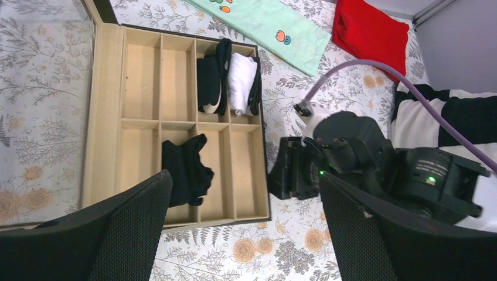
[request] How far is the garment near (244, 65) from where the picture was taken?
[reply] 44.6 centimetres
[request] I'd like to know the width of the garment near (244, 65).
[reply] 4.4 centimetres
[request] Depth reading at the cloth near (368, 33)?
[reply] 66.7 centimetres
